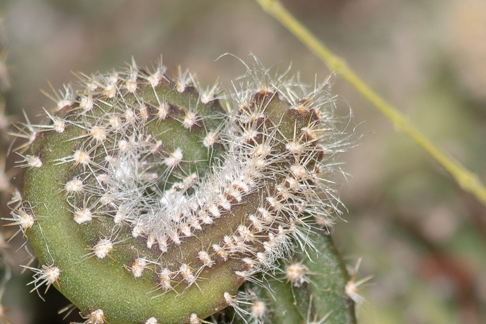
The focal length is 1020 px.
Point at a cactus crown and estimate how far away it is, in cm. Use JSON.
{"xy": [169, 193], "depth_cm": 19.1}
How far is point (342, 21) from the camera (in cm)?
31.7
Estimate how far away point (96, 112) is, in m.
0.18
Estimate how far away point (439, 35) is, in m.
0.29
